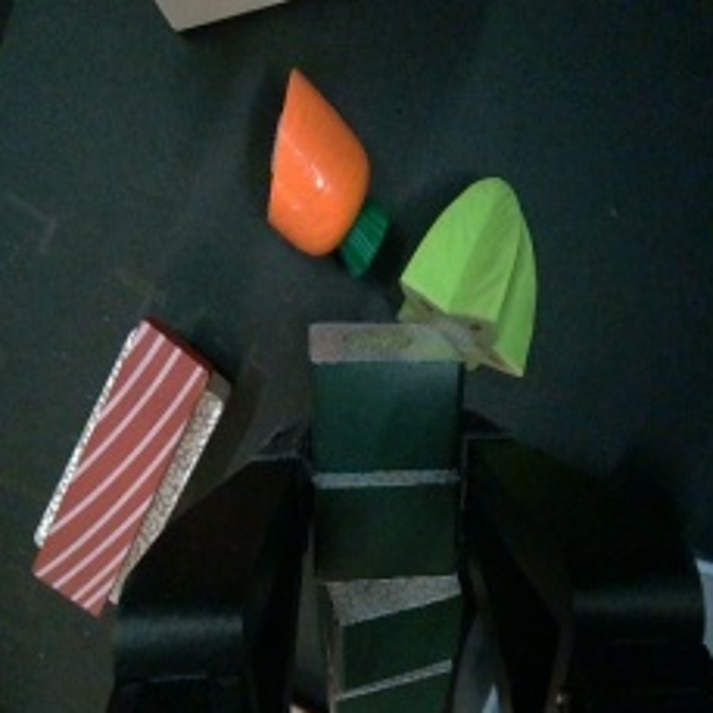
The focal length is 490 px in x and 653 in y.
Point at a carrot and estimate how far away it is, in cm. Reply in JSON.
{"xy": [316, 157], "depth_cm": 15.9}
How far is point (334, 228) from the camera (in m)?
0.167
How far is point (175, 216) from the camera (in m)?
0.189
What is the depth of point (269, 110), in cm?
18.8
